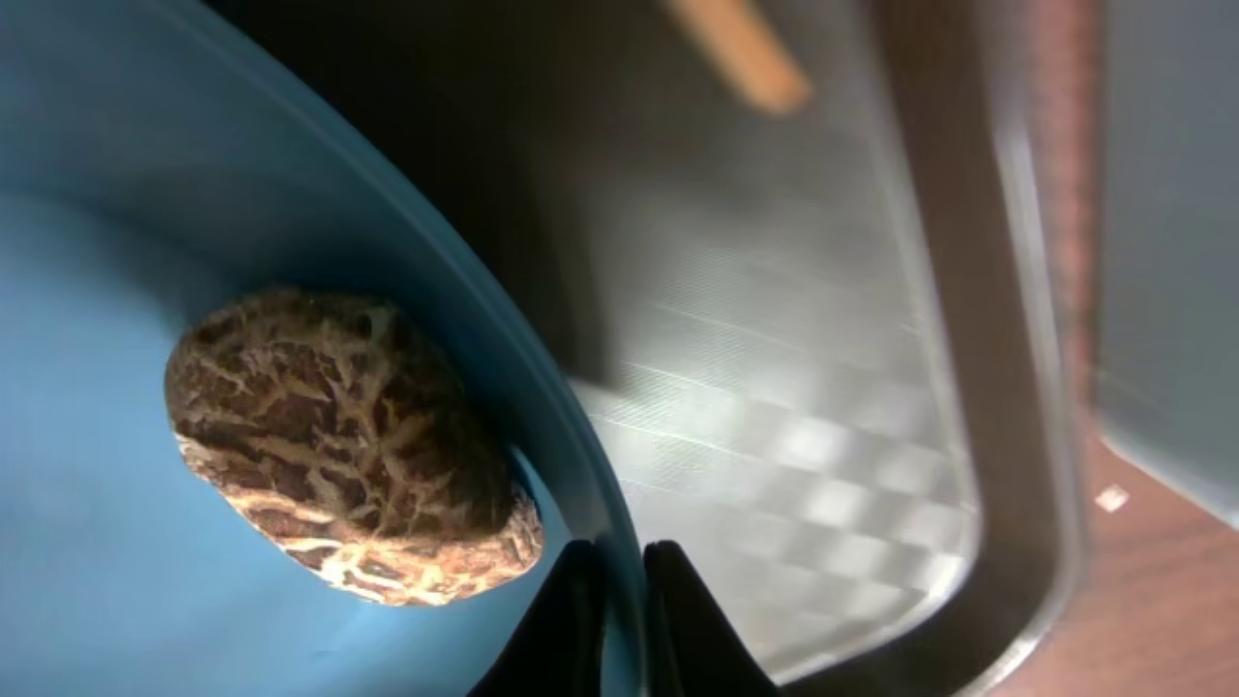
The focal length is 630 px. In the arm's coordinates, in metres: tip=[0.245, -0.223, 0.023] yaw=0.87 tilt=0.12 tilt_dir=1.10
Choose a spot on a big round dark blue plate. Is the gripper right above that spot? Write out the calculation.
Big round dark blue plate: at (117, 254)
Where the gripper would land: (618, 572)
Offset right in the image ≈ -0.074 m
Offset up in the image ≈ 0.042 m
Image right, in the arm's axes = (cos(yaw), sin(yaw)) = (cos(0.87), sin(0.87)) = (0.645, 0.764)
Image up, in the arm's axes = (-sin(yaw), cos(yaw)) = (-0.764, 0.645)
Move = offset right × image right + offset up × image up = -0.074 × (0.645, 0.764) + 0.042 × (-0.764, 0.645) = (-0.080, -0.029) m
Goal = tip + move = (0.245, -0.223) + (-0.080, -0.029) = (0.165, -0.252) m
Length of the move = √((-0.080)² + (-0.029)²) = 0.085 m
Lined up (within 0.02 m)? 0.085 ≥ 0.02, so no
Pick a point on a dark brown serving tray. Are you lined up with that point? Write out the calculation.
Dark brown serving tray: at (814, 390)
Where the gripper would land: (618, 572)
Offset right in the image ≈ 0.040 m
Offset up in the image ≈ 0.014 m
Image right, in the arm's axes = (cos(yaw), sin(yaw)) = (cos(0.87), sin(0.87)) = (0.645, 0.764)
Image up, in the arm's axes = (-sin(yaw), cos(yaw)) = (-0.764, 0.645)
Move = offset right × image right + offset up × image up = 0.040 × (0.645, 0.764) + 0.014 × (-0.764, 0.645) = (0.015, 0.040) m
Goal = tip + move = (0.245, -0.223) + (0.015, 0.040) = (0.260, -0.183) m
Length of the move = √(0.015² + 0.040²) = 0.043 m
Lined up (within 0.02 m)? 0.043 ≥ 0.02, so no
